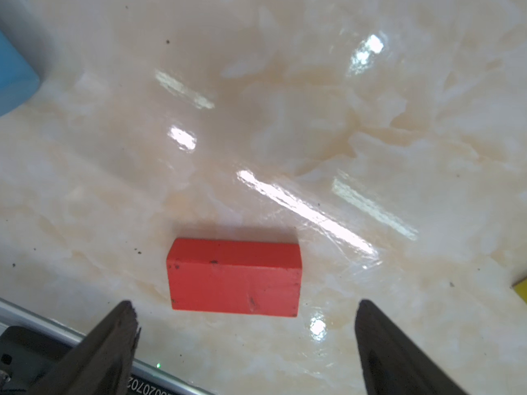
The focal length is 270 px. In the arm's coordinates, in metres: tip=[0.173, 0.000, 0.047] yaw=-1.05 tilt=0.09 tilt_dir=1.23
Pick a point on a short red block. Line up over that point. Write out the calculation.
Short red block: at (227, 276)
Going straight down, the gripper lands at: (251, 257)
Gap right in the image ≈ -0.011 m
Gap up in the image ≈ -0.009 m
Image right, in the arm's axes = (cos(yaw), sin(yaw)) = (cos(-1.05), sin(-1.05)) = (0.498, -0.867)
Image up, in the arm's axes = (-sin(yaw), cos(yaw)) = (0.867, 0.498)
Move = gap right × image right + gap up × image up = -0.011 × (0.498, -0.867) + (-0.009) × (0.867, 0.498) = (-0.013, 0.005) m
Goal = tip + move = (0.173, 0.000) + (-0.013, 0.005) = (0.160, 0.005) m
Distance to move = √((-0.013)² + 0.005²) = 0.014 m
Already lined up (within 0.02 m)? 0.014 < 0.02, so yes
